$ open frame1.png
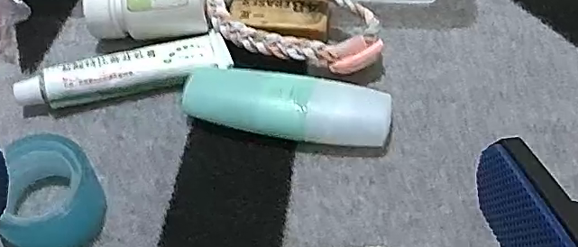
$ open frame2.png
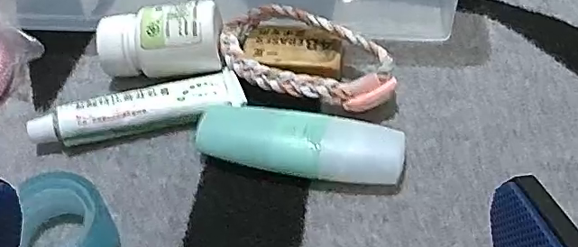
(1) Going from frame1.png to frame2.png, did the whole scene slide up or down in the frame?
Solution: down
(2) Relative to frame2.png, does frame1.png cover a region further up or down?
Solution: down
